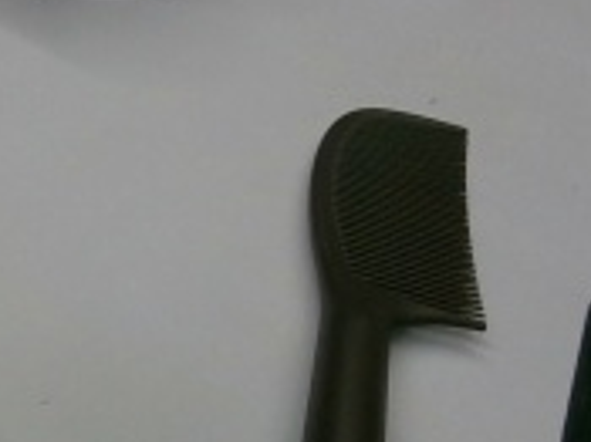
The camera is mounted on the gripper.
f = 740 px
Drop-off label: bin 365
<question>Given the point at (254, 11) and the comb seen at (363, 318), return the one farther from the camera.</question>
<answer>The point at (254, 11), it's more distant.</answer>
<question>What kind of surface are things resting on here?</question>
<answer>They are on a plain, smooth, whitish surface.</answer>
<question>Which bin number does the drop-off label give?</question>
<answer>The label gives bin 365.</answer>
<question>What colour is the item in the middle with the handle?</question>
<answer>Dark brownish black</answer>
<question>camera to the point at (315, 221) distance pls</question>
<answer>Estimated at 9.4 inches.</answer>
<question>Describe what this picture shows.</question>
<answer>A dark, fine-toothed comb with a thick handle lies on a plain, pale surface, with part of another dark object at the right edge.</answer>
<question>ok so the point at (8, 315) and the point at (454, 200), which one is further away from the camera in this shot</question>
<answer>The point at (454, 200) is the more distant one.</answer>
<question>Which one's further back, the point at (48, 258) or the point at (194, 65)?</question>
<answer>The point at (194, 65) is more distant.</answer>
